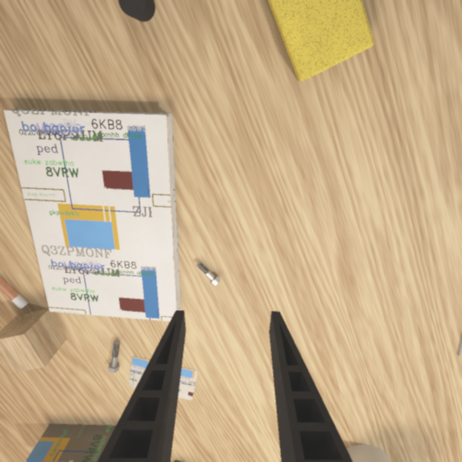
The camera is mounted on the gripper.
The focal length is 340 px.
gap fingertips the cap:
25.6 cm.
remaining end effector advance to the bolt at (115, 361):
18.8 cm.
fingertip proximity the block at (30, 341) or the bolt at (209, 275):
The bolt.
gap fingertips the book:
26.0 cm.
the battery left/right from fingers:
Left by 25.6 cm.
